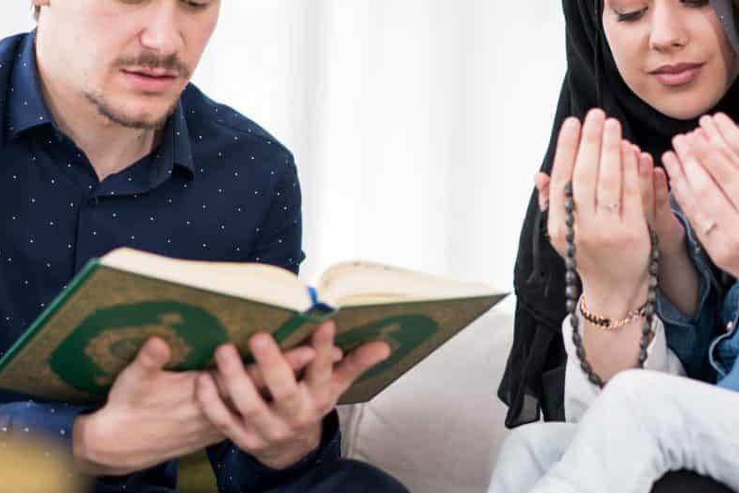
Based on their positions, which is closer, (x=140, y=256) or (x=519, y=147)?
(x=140, y=256)

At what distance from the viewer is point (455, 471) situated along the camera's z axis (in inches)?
74.2

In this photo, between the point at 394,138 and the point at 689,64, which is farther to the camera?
the point at 394,138

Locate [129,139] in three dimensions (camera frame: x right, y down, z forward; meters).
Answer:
(-0.28, -0.13, 1.66)

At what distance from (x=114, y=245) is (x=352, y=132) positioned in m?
2.80

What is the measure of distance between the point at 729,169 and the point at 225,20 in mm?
2267

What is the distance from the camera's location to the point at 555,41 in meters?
4.98

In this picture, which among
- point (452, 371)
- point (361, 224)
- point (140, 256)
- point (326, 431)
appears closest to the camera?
point (140, 256)

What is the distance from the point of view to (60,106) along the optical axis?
1.64 m

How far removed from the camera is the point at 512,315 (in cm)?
210

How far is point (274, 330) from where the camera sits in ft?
4.04

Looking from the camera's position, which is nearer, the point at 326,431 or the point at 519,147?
the point at 326,431

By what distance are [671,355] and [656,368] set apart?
0.03 meters

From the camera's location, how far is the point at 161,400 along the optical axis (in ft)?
4.19

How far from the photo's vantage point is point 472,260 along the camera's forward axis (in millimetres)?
5053

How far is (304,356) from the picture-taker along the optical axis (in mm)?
1271

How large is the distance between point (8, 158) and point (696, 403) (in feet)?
2.69

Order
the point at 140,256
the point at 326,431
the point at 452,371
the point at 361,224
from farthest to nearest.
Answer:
the point at 361,224, the point at 452,371, the point at 326,431, the point at 140,256

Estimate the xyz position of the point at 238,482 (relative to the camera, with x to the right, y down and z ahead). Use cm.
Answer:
(-14, 26, 152)

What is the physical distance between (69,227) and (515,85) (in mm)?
3608

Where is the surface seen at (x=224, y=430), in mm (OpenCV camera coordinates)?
(-138, 174, 1315)

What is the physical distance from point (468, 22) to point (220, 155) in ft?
11.7

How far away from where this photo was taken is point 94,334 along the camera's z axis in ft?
3.90
